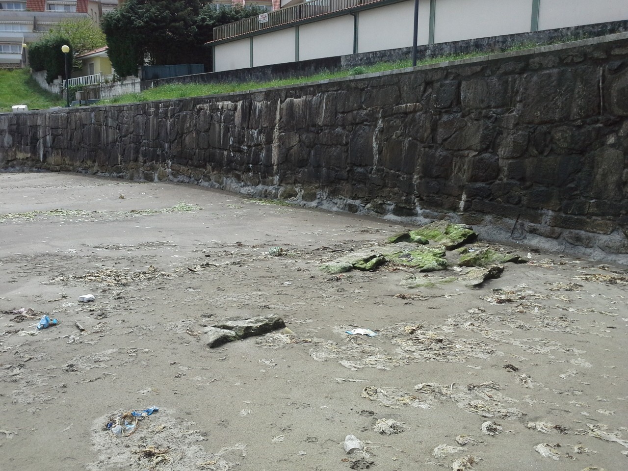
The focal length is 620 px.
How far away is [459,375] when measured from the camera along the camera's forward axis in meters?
3.10

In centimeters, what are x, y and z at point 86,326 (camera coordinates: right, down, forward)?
(-140, 56, 383)

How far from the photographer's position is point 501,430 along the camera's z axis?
254 cm

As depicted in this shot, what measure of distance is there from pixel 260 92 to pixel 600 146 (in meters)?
6.38

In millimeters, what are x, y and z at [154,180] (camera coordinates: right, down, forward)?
(-3628, -1243, 14172)

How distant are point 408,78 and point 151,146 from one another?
26.6 ft

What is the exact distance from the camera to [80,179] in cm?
1509

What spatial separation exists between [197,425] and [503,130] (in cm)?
505

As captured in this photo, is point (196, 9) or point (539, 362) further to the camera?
point (196, 9)

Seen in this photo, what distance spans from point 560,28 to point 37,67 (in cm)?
4329

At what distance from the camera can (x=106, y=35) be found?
3183 cm

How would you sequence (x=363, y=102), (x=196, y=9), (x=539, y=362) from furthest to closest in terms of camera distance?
(x=196, y=9) > (x=363, y=102) > (x=539, y=362)

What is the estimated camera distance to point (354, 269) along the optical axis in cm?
535

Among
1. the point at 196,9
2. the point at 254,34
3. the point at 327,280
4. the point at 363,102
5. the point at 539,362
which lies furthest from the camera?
the point at 196,9

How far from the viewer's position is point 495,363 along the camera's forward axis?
325 cm

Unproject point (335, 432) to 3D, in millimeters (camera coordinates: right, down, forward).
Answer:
(87, 801, 2535)

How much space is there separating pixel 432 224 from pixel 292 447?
15.4ft

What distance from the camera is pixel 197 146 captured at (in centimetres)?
1260

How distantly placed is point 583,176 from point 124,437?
15.9 feet

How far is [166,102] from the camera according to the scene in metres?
13.6

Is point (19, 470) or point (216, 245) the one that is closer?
point (19, 470)

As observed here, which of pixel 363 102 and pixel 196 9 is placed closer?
pixel 363 102

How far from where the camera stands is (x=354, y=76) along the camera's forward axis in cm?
862
